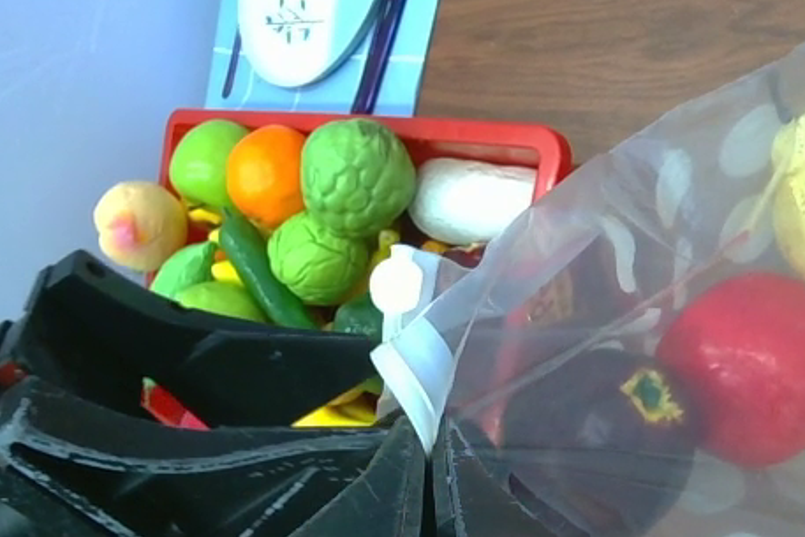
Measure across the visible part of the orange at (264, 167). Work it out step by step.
True size ≈ 7.1 cm
Endpoints: (263, 226), (266, 125)
Apparent size = √((266 − 263)² + (226 − 125)²) = 101 px
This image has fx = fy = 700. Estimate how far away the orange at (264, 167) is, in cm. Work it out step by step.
Distance from the camera = focal length × true size ÷ apparent size = 700 × 7.1 ÷ 101 = 49.2 cm
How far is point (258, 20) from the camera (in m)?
0.66
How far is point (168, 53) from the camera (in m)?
0.70
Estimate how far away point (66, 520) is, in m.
0.19
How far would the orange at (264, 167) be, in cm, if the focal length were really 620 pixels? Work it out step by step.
Distance from the camera = focal length × true size ÷ apparent size = 620 × 7.1 ÷ 101 = 43.6 cm
